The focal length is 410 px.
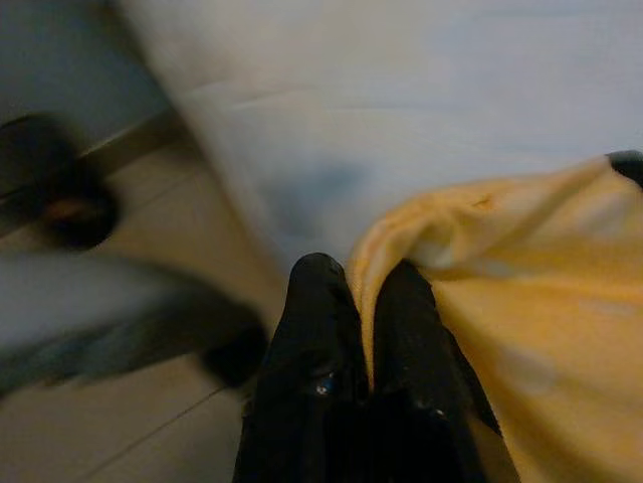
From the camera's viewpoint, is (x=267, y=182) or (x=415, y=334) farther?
(x=267, y=182)

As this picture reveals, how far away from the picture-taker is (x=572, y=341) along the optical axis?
97 mm

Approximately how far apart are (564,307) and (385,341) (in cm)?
5.9

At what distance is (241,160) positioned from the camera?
331 millimetres

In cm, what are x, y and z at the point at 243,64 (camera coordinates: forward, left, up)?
(34.4, 6.7, 14.9)

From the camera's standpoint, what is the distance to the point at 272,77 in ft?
1.060

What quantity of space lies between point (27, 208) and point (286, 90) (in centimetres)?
87.0

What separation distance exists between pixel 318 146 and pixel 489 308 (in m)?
0.211

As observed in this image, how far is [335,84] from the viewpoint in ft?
0.966

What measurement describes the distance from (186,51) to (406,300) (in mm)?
401

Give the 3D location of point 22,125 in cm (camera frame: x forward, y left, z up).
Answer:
(86.2, 63.6, 24.7)

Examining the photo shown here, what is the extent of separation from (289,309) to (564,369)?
68mm

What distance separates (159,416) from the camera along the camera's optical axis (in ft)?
2.848

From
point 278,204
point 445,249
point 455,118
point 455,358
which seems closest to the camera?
point 455,358

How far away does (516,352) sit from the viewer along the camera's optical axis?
0.298 ft

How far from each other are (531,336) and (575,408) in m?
0.018

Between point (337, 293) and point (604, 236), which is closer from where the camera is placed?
point (337, 293)

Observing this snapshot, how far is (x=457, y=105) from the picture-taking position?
254 millimetres

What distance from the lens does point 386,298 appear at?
0.073 meters

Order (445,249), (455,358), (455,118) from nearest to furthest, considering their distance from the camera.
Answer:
1. (455,358)
2. (445,249)
3. (455,118)

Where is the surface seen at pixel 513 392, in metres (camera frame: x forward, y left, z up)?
(0.088, -0.041, -0.033)

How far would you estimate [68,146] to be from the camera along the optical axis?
0.933 m

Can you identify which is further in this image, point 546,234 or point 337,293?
point 546,234
